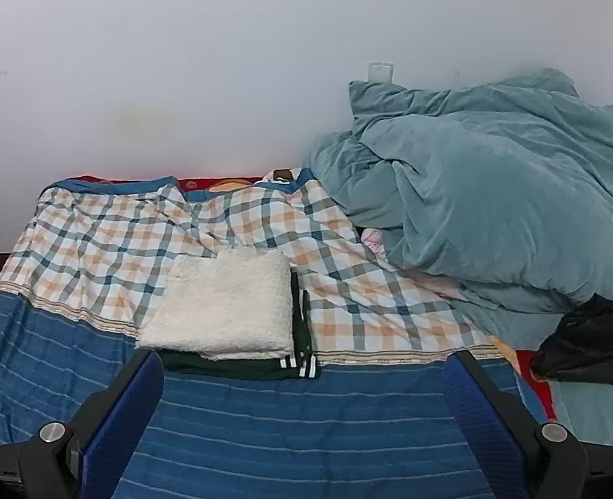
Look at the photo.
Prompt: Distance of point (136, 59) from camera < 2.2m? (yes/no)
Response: Yes.

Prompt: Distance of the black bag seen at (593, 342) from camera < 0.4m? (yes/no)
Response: No.

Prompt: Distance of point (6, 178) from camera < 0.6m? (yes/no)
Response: No.

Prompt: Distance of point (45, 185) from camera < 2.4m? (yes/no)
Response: Yes.

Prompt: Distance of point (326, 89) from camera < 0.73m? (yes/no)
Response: No.

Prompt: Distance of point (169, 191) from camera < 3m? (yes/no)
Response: Yes.

